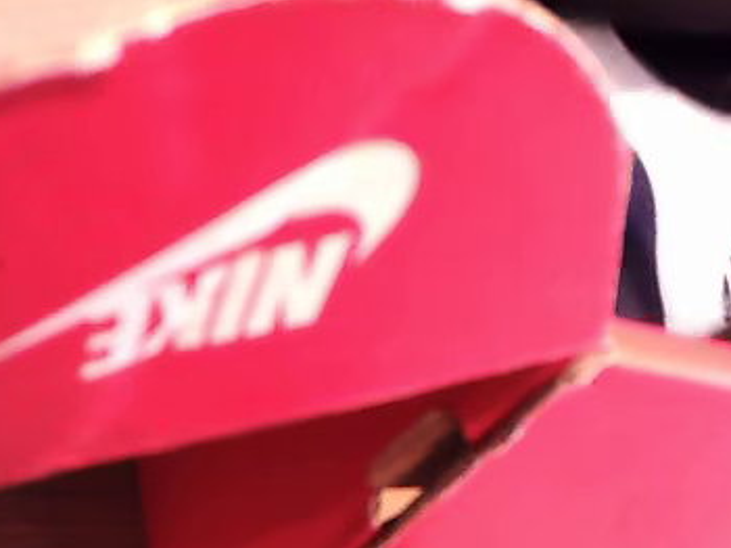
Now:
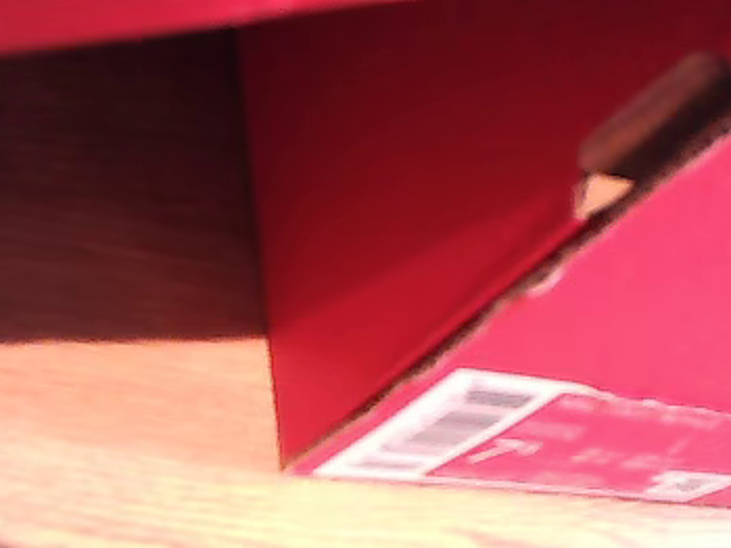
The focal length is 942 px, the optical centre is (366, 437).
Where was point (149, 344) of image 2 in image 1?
out of view
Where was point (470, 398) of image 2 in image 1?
out of view
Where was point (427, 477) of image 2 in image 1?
out of view
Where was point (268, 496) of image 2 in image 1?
out of view
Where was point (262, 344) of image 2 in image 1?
out of view
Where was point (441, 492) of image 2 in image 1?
out of view
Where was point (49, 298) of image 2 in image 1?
out of view
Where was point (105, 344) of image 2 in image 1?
out of view
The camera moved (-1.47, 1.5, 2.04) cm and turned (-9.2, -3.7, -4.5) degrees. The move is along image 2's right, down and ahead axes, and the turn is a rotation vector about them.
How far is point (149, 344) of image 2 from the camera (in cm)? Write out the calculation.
Same point in image 1: out of view, so can't triangulate
Estimated depth ≈ 15.1 cm
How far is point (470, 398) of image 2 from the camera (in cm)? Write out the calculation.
Same point in image 1: out of view, so can't triangulate
Estimated depth ≈ 12.2 cm
